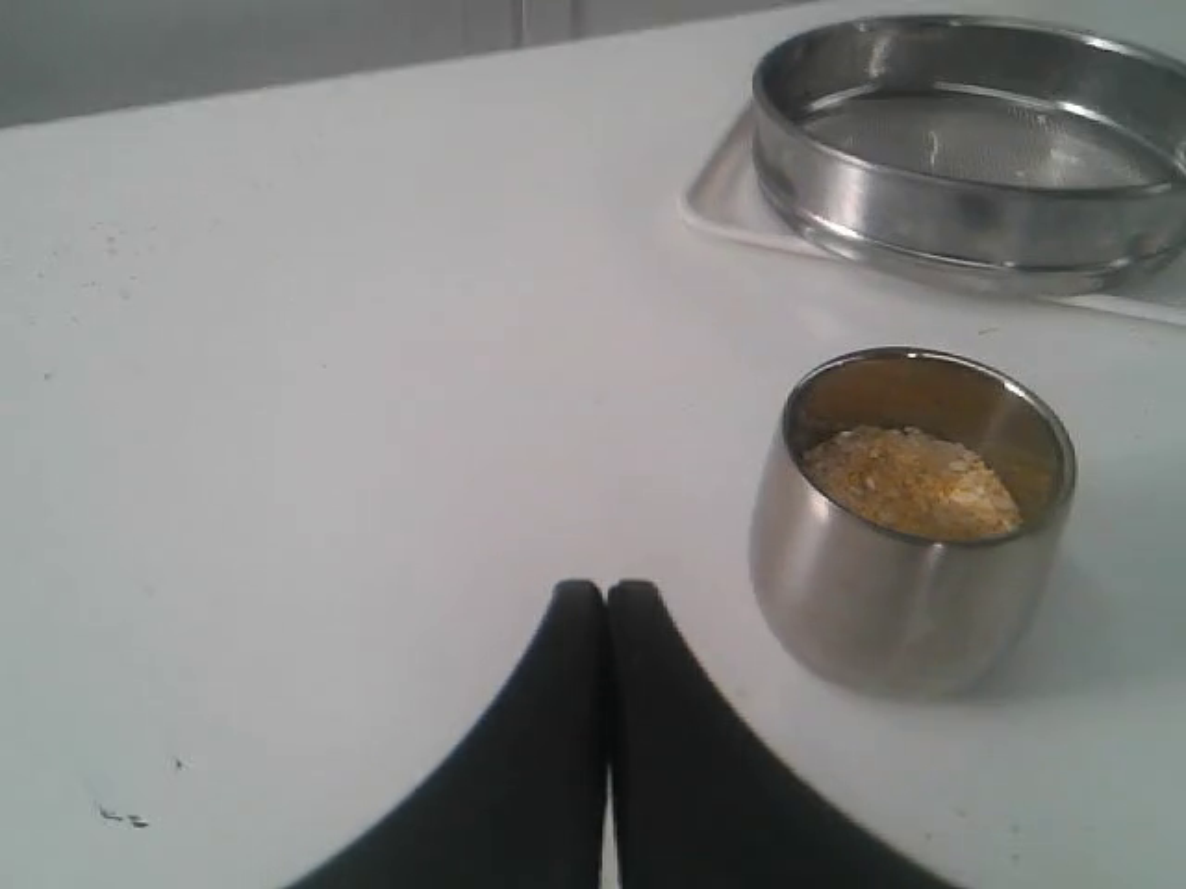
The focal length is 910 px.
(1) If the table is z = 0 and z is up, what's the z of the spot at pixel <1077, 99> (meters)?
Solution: 0.020 m
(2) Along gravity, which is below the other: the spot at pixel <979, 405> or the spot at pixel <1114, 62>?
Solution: The spot at pixel <1114, 62>
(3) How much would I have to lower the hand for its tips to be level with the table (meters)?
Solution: 0.127 m
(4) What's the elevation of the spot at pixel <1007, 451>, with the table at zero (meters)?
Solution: 0.060 m
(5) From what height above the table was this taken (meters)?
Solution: 0.231 m
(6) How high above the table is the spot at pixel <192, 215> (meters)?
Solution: 0.000 m
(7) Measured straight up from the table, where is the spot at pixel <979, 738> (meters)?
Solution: 0.000 m
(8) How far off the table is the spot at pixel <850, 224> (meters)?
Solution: 0.030 m
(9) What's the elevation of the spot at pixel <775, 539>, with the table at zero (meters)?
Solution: 0.053 m
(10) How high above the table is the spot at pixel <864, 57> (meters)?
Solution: 0.034 m
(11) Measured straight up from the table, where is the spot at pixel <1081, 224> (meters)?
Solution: 0.049 m
